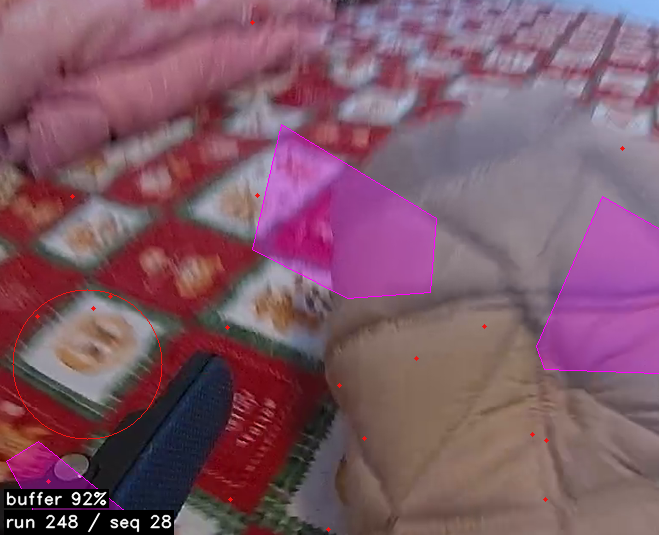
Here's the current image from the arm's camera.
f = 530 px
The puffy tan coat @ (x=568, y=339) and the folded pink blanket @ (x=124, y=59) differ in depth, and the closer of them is the puffy tan coat.
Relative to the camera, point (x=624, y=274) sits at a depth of 168 mm.
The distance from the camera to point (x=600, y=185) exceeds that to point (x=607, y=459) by 57 mm.
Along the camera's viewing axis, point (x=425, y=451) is 157 mm out.
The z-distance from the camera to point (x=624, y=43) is 927 mm.
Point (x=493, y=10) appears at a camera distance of 1146 mm.
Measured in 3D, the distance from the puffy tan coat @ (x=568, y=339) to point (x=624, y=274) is 34 mm.
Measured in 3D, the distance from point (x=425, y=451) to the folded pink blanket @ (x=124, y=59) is 553 mm.
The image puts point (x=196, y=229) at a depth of 405 mm.
